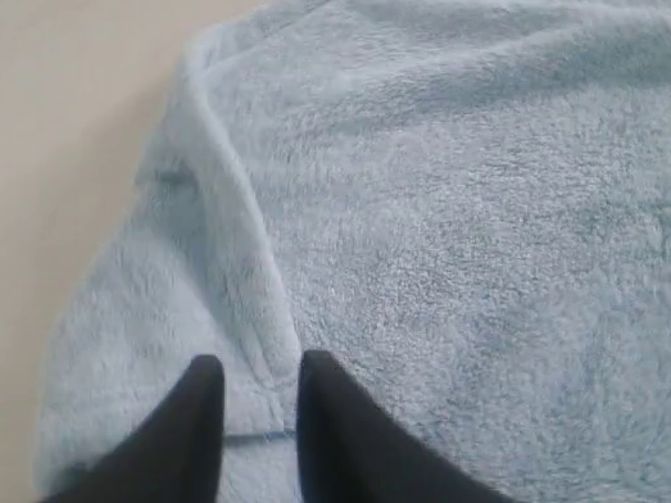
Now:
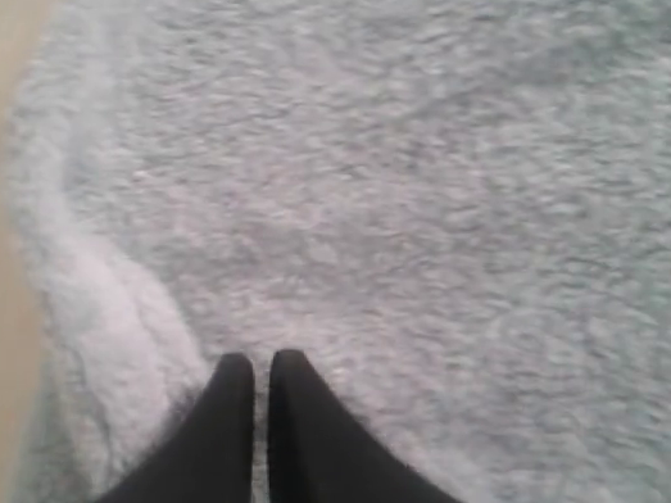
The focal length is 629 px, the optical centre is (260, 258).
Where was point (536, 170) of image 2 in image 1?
[333, 165]
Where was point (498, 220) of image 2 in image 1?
[314, 182]
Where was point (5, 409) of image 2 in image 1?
[84, 244]
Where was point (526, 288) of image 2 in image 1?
[320, 208]
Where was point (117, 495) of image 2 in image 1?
on the gripper
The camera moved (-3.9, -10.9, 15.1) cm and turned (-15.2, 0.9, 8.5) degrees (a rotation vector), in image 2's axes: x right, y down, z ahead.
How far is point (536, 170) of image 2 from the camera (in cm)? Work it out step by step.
Match in image 1: (333, 165)
Lens distortion: small
With the camera's turn undone = (333, 165) rotated by (15.2, -0.9, -8.5) degrees = (300, -26)
Disparity in x = 300 - 536 = -236 px
Pixels from centre = 300 - 260 = 40 px
Depth = (focal length · move right - pixels from centre · move ahead) / disparity = (629 · (-3.9) - 40 · 15.1) / (-236) = (-2453.1 - 604) / (-236) = -3057.1 / (-236) = 13.0 cm
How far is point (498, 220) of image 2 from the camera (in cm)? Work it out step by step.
Match in image 1: (314, 182)
Lens distortion: small
With the camera's turn undone = (314, 182) rotated by (15.2, -0.9, -8.5) degrees = (282, -4)
Disparity in y = -4 - 220 = -224 px
Pixels from centre = -4 - 258 = -262 px
Depth = (focal length · move down - pixels from centre · move ahead) / disparity = (629 · (-10.9) - (-262) · 15.1) / (-224) = (-6856.1 - (-3956.2)) / (-224) = -2899.9 / (-224) = 12.9 cm
